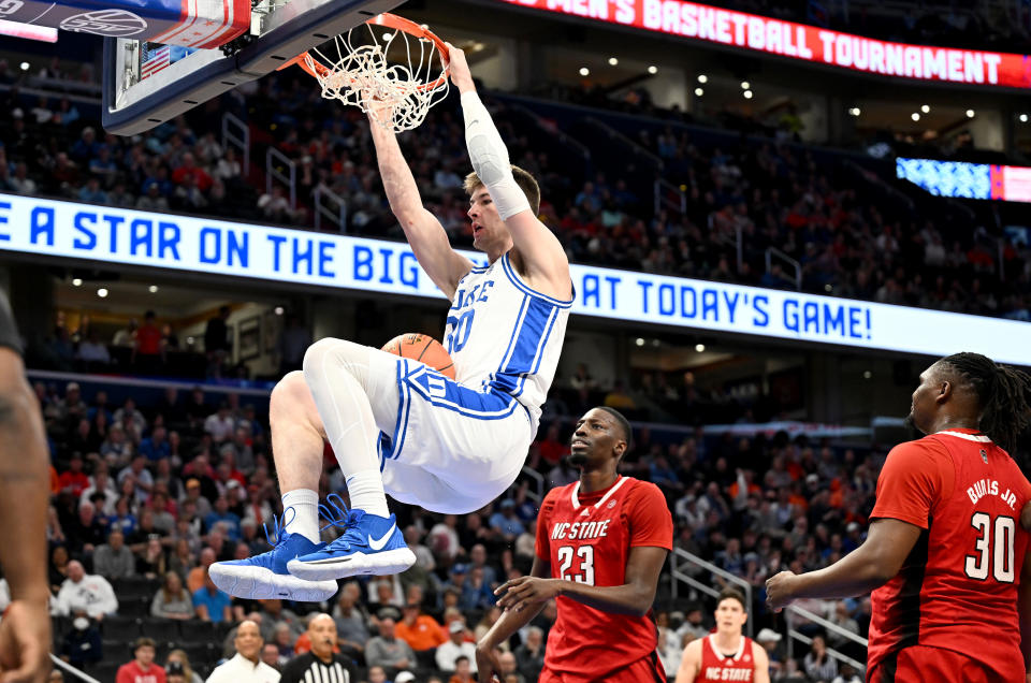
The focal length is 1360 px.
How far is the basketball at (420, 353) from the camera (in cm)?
539.8
